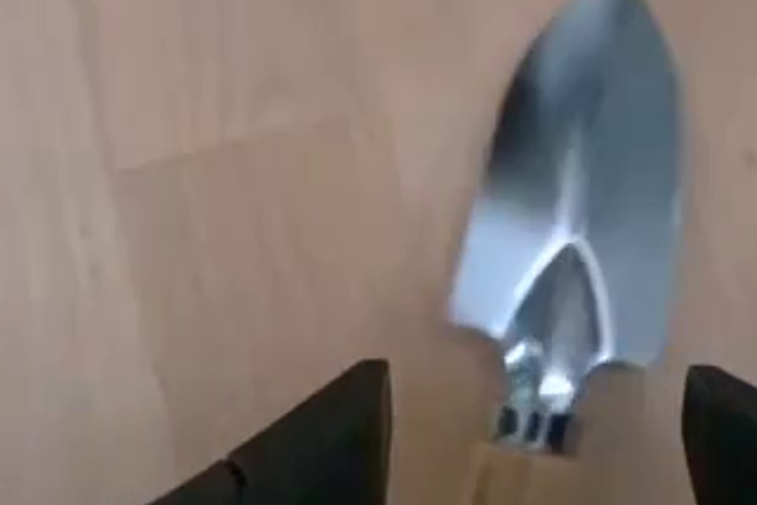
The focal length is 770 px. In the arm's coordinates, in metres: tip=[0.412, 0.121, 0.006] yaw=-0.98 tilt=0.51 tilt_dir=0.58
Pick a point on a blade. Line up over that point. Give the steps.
Blade: at (562, 293)
Going straight down, the gripper lands at: (537, 396)
Error right in the image ≈ 0.004 m
Error up in the image ≈ 0.017 m
Image right, in the arm's axes = (cos(yaw), sin(yaw)) = (cos(-0.98), sin(-0.98)) = (0.557, -0.830)
Image up, in the arm's axes = (-sin(yaw), cos(yaw)) = (0.830, 0.557)
Move = error right × image right + error up × image up = 0.004 × (0.557, -0.830) + 0.017 × (0.830, 0.557) = (0.016, 0.006) m
New position = tip + move = (0.412, 0.121) + (0.016, 0.006) = (0.428, 0.127) m
Distance to move = √(0.016² + 0.006²) = 0.017 m
Lined up before moving (within 0.02 m)? 0.017 < 0.02, so yes
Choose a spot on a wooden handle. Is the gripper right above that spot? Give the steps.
Wooden handle: at (519, 494)
Going straight down, the gripper lands at: (537, 396)
Error right in the image ≈ -0.003 m
Error up in the image ≈ -0.015 m
Image right, in the arm's axes = (cos(yaw), sin(yaw)) = (cos(-0.98), sin(-0.98)) = (0.557, -0.830)
Image up, in the arm's axes = (-sin(yaw), cos(yaw)) = (0.830, 0.557)
Move = error right × image right + error up × image up = -0.003 × (0.557, -0.830) + (-0.015) × (0.830, 0.557) = (-0.014, -0.006) m
New position = tip + move = (0.412, 0.121) + (-0.014, -0.006) = (0.398, 0.115) m
Distance to move = √((-0.014)² + (-0.006)²) = 0.015 m
Lined up (within 0.02 m)? 0.015 < 0.02, so yes
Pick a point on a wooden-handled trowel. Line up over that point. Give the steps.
Wooden-handled trowel: at (574, 232)
Going straight down, the gripper lands at: (537, 396)
Error right in the image ≈ 0.006 m
Error up in the image ≈ 0.026 m
Image right, in the arm's axes = (cos(yaw), sin(yaw)) = (cos(-0.98), sin(-0.98)) = (0.557, -0.830)
Image up, in the arm's axes = (-sin(yaw), cos(yaw)) = (0.830, 0.557)
Move = error right × image right + error up × image up = 0.006 × (0.557, -0.830) + 0.026 × (0.830, 0.557) = (0.025, 0.010) m
New position = tip + move = (0.412, 0.121) + (0.025, 0.010) = (0.437, 0.131) m
Distance to move = √(0.025² + 0.010²) = 0.027 m
Lined up before moving (within 0.02 m)? 0.027 ≥ 0.02, so no
